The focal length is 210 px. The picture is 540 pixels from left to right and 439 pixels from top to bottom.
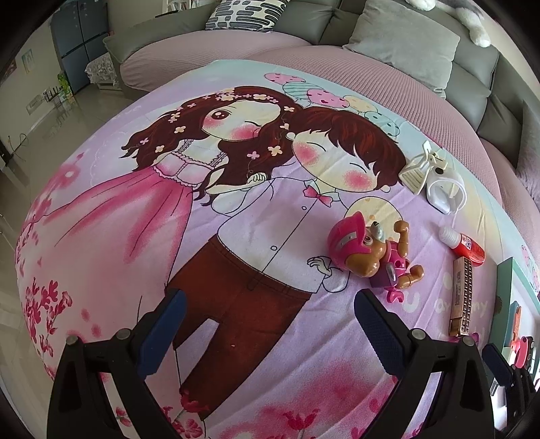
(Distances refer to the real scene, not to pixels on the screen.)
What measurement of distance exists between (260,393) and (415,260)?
6.37 inches

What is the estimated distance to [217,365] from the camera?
0.11 metres

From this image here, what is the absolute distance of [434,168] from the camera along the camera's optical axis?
153 millimetres

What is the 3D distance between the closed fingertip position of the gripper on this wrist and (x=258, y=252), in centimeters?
2.6

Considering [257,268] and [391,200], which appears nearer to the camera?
[257,268]

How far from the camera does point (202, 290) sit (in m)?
0.13

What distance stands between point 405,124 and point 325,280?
301 mm

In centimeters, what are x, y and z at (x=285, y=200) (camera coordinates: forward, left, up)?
(16.6, -1.3, 2.6)

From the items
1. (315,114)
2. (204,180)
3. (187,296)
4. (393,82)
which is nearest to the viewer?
(187,296)

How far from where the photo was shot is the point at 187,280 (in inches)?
5.14

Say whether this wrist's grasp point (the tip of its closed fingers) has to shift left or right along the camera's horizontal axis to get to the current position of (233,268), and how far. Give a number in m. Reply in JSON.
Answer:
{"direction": "left", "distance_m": 0.024}

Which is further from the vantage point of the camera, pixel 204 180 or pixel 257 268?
pixel 204 180

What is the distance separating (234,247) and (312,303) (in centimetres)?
6.6

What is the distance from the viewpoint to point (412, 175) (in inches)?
6.72

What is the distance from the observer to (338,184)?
176 mm

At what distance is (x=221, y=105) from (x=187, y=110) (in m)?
0.04

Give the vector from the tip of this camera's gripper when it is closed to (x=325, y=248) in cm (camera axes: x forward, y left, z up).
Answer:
(2.0, -4.2, 2.3)

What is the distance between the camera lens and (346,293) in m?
0.14

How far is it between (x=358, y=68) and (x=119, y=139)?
1.788ft

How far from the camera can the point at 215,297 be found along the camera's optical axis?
128 mm

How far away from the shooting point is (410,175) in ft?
0.57

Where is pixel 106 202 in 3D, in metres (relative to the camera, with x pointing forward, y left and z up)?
(0.150, 0.154, 0.028)

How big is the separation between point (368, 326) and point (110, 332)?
0.17 meters

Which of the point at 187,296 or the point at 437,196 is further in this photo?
the point at 437,196

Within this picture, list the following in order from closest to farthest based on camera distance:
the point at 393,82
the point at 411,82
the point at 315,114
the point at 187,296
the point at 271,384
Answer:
the point at 271,384 < the point at 187,296 < the point at 315,114 < the point at 393,82 < the point at 411,82

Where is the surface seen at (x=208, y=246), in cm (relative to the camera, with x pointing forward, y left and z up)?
(14.3, 4.3, -1.0)

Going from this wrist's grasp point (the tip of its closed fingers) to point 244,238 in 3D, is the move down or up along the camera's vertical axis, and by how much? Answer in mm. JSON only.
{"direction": "up", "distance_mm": 30}
